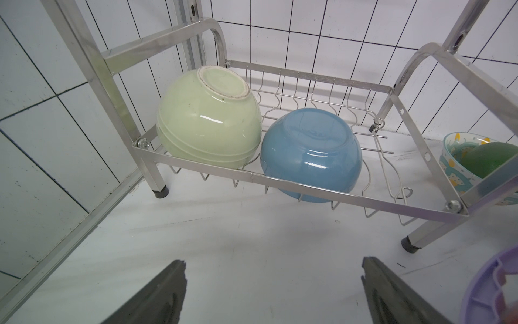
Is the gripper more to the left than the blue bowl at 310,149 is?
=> Yes.
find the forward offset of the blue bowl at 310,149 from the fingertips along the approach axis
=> Something like 0.088 meters.
